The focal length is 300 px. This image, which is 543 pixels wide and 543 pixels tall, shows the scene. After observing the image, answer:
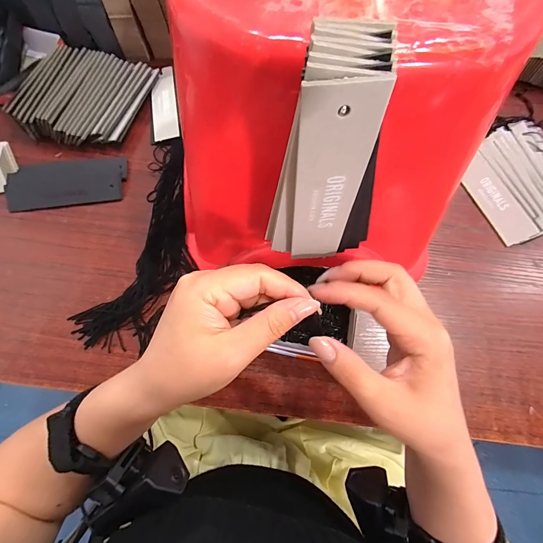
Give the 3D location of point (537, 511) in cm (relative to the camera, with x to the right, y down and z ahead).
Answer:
(77.2, 69.5, 86.4)

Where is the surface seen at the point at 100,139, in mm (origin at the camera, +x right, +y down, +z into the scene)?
(-206, -160, 360)

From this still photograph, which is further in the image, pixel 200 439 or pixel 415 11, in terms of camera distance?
pixel 200 439

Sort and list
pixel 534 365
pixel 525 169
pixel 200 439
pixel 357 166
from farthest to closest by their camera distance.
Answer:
pixel 200 439 → pixel 525 169 → pixel 534 365 → pixel 357 166

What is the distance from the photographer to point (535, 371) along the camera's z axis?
0.292 meters

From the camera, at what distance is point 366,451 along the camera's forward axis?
0.419 metres

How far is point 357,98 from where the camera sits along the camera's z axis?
4.13 inches

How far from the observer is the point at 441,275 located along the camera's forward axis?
323 mm

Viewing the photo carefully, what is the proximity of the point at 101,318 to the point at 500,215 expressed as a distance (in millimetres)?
447

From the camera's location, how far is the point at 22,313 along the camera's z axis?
30.7 cm

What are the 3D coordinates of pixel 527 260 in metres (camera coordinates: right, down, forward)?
(0.284, -0.012, 0.332)

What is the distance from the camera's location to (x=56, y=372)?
0.956 ft

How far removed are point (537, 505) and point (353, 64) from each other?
1309 mm

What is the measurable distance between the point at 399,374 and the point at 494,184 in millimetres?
300

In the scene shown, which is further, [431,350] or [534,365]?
[534,365]

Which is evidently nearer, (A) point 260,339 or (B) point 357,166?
(B) point 357,166

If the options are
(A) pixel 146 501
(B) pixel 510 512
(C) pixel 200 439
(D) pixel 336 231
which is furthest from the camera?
(B) pixel 510 512

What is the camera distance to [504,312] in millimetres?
316

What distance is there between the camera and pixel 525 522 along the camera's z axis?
0.860m

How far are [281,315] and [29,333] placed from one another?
292mm

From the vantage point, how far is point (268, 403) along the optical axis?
281 mm

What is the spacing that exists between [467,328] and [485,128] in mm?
207

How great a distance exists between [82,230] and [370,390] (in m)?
0.344
